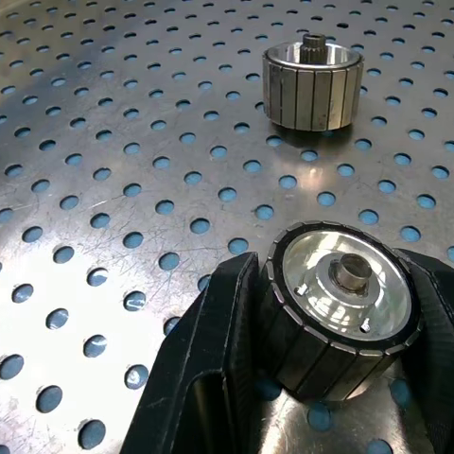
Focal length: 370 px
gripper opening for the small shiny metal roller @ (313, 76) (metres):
0.034
